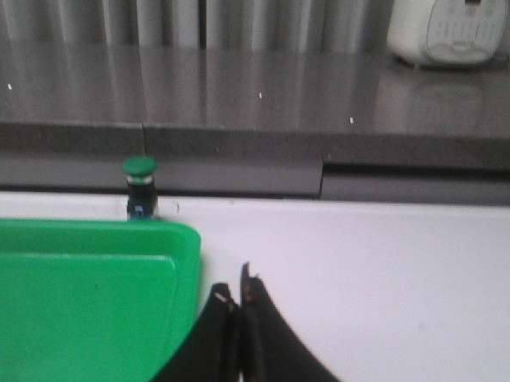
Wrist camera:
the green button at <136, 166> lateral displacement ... left by 10.7 cm
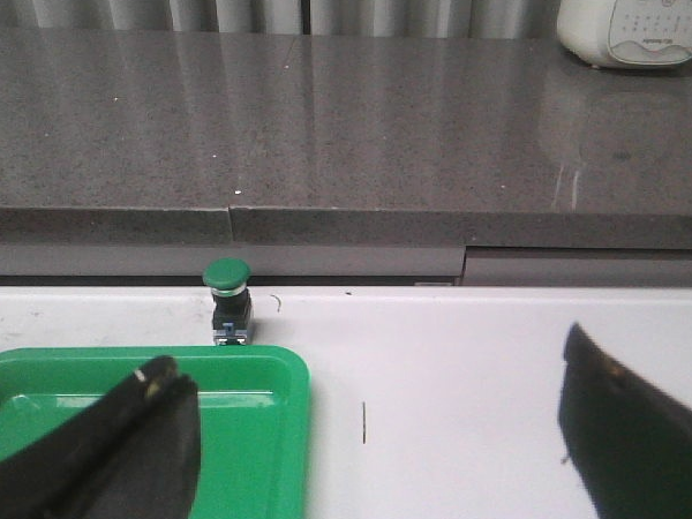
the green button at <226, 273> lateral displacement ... left by 11.8 cm
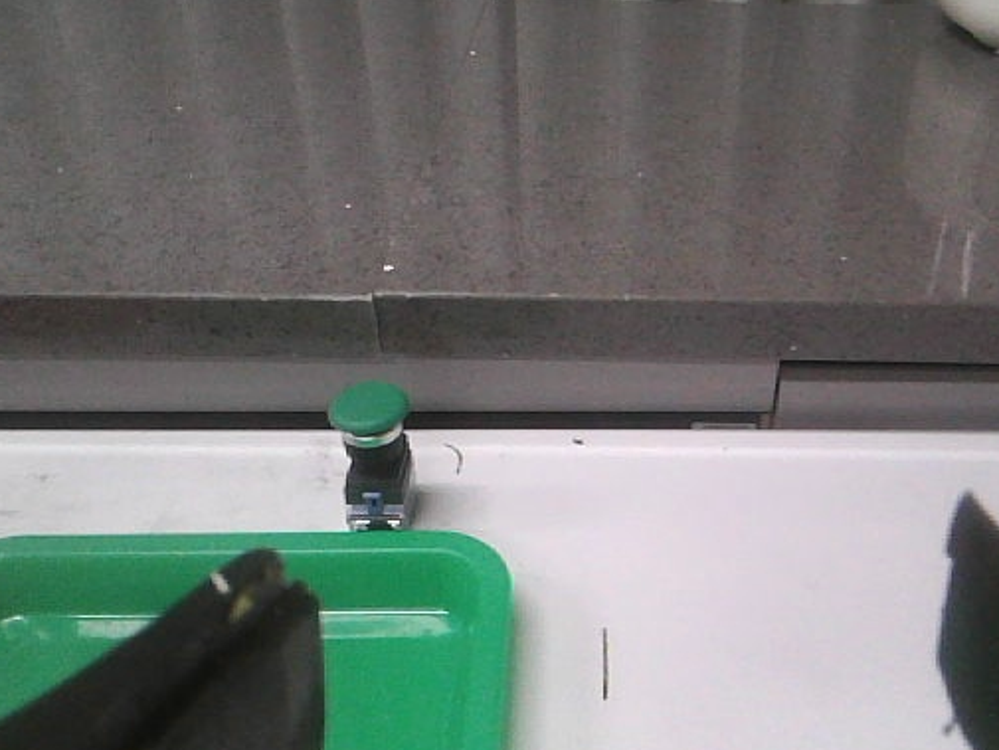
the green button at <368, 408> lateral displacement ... left by 11.8 cm
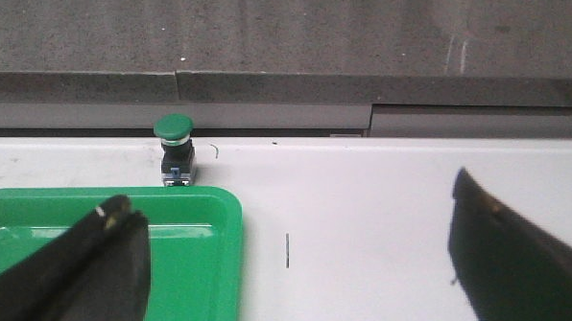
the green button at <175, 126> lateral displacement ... left by 11.6 cm
